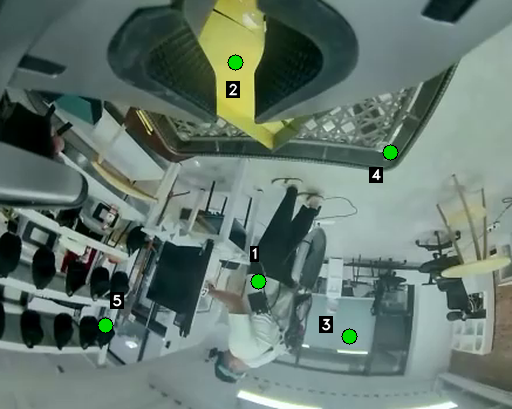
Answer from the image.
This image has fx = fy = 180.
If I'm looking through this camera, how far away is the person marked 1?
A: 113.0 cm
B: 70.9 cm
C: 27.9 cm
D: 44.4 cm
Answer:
A
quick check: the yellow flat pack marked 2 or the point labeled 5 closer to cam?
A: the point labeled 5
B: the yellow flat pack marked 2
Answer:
B
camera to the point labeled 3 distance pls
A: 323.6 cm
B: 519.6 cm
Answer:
A
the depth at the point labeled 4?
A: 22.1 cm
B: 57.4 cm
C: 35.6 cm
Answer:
C
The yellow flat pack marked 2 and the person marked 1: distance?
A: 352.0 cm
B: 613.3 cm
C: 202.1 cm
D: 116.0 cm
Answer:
D
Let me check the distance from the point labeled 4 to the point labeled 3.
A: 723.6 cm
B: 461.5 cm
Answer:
B
